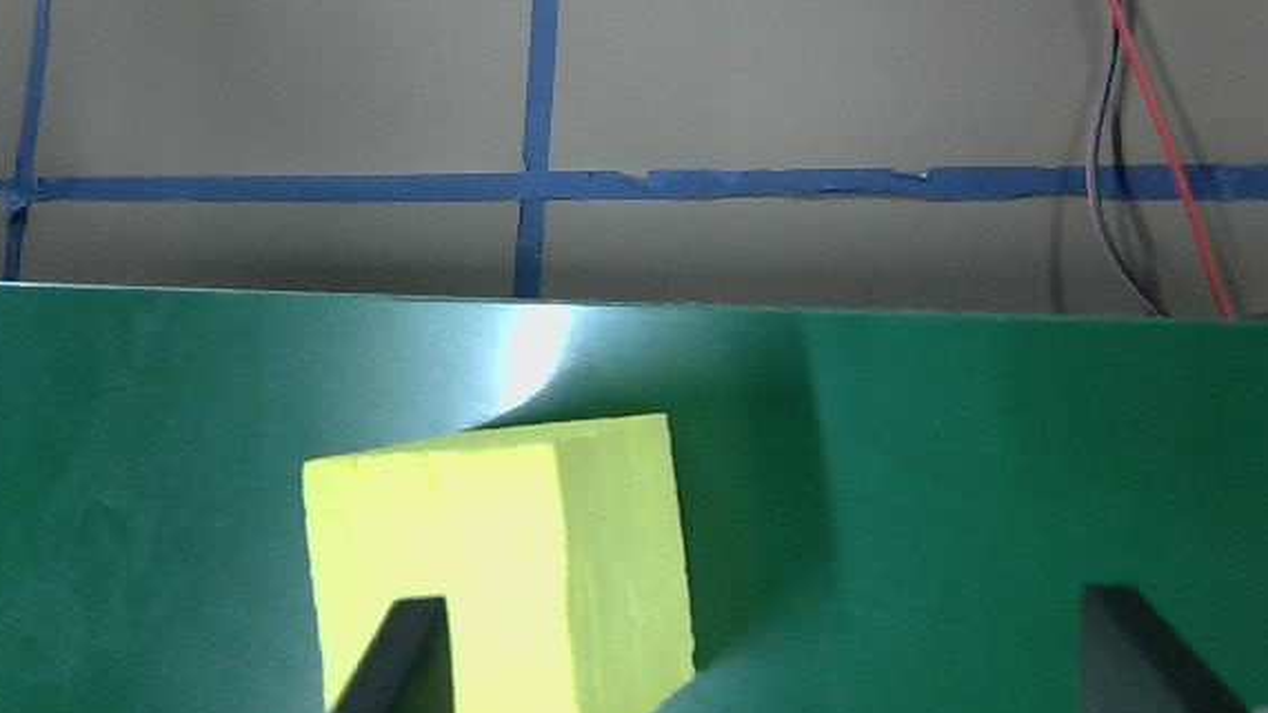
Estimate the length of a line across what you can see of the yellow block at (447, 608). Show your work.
Real size ≈ 8.3 cm
Edge pixels: (318, 624), (687, 581)
Size in the image = √((687 - 318)² + (624 - 581)²) = 371 px
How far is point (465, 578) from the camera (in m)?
0.206
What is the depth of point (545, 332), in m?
0.269
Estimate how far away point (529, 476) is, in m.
0.203
